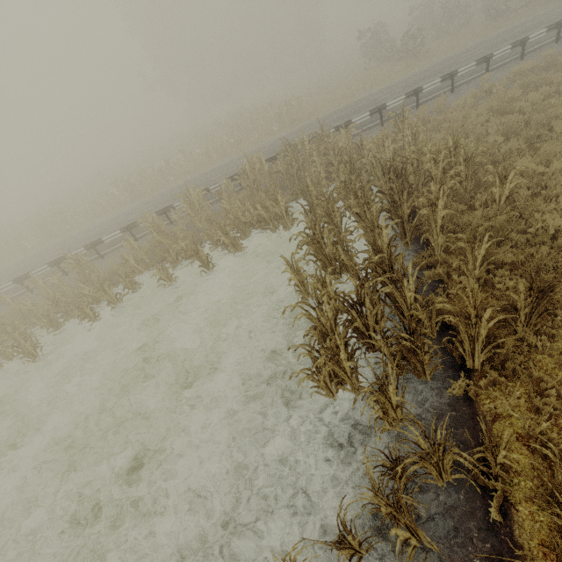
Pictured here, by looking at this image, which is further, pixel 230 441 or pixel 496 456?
pixel 230 441

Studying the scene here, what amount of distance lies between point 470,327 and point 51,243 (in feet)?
86.3

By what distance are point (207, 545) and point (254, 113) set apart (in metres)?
28.9

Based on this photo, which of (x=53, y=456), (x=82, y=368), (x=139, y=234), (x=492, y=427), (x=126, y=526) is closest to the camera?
(x=492, y=427)

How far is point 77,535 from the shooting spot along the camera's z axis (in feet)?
18.0

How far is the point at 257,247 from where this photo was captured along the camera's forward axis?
446 inches

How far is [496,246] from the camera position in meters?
5.82

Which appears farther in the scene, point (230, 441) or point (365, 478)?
point (230, 441)

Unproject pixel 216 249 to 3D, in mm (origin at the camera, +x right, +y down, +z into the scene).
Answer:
(-2656, -1283, 11562)

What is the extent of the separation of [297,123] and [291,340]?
832 inches

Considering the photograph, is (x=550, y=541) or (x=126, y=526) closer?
(x=550, y=541)

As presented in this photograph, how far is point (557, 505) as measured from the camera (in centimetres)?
289

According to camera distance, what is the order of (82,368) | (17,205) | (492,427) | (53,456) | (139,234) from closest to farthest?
(492,427) → (53,456) → (82,368) → (139,234) → (17,205)

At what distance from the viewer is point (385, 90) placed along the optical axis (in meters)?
19.2

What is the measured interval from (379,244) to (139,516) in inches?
282

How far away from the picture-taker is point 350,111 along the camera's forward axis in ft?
59.3

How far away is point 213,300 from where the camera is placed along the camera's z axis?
9.75 metres

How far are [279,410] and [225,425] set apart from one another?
1285 millimetres

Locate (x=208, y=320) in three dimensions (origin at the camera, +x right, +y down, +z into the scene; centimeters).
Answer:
(-233, 126, 905)

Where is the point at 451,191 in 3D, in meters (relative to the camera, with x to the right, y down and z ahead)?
(4.19, -2.19, 6.89)

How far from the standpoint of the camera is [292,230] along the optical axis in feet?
35.0

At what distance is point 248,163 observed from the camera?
12.7 meters
